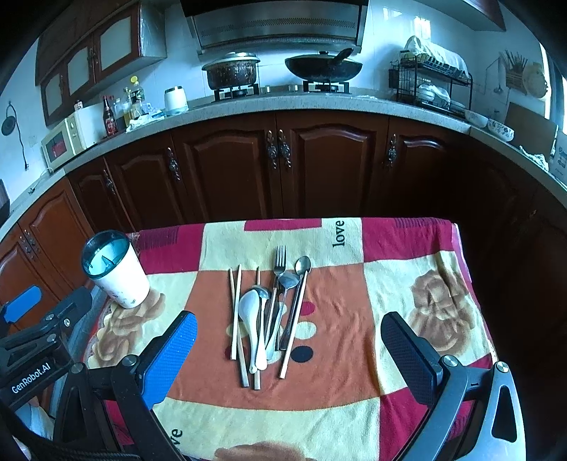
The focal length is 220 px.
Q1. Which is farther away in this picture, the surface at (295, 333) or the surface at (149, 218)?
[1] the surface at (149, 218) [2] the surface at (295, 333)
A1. [1]

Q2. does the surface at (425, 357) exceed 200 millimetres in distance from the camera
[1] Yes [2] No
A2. [2]

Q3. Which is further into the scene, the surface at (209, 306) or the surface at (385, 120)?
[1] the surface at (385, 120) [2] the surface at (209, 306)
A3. [1]

